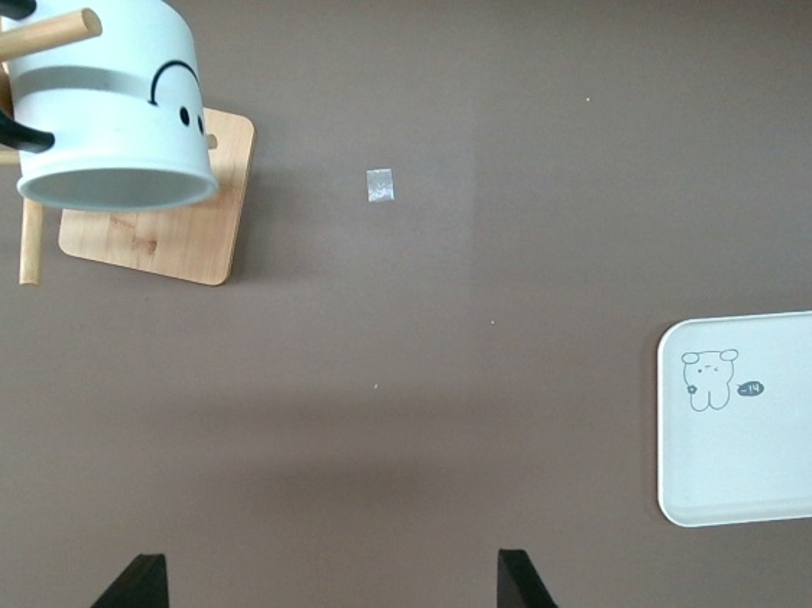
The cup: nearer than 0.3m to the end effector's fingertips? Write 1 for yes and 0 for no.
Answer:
1
